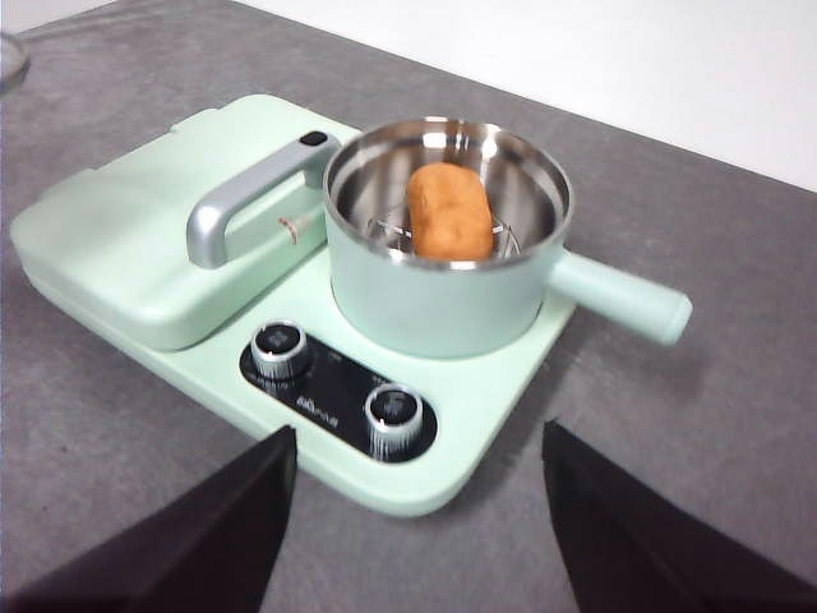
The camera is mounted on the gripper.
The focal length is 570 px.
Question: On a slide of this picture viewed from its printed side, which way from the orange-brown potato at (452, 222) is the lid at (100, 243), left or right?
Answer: Left

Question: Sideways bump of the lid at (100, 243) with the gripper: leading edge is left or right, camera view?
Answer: Left

